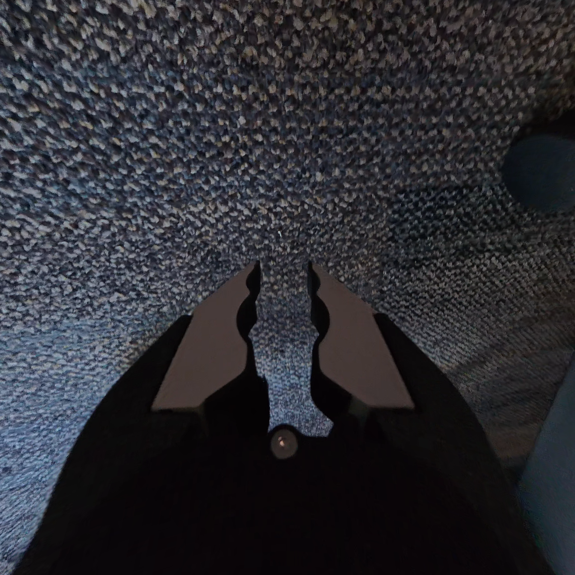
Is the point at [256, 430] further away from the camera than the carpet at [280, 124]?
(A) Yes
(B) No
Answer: (A)
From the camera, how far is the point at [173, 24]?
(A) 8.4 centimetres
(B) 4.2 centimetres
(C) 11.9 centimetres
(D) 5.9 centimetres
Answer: (C)
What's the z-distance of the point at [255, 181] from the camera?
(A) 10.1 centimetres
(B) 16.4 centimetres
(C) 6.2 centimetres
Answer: (B)
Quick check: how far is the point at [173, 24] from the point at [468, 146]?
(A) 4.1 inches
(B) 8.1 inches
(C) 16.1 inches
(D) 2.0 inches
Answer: (B)
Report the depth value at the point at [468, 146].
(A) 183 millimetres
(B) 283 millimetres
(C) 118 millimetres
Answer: (A)
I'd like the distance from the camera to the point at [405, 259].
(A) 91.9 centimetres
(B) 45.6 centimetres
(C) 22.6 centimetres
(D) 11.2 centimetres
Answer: (C)
